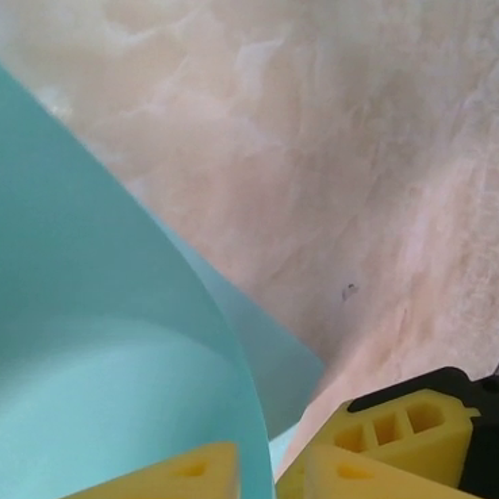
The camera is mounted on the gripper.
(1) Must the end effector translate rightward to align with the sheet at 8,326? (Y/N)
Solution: N
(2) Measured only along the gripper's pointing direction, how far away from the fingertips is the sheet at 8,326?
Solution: To be level with the sheet at 8,326, the gripper must still advance 1.1 cm.
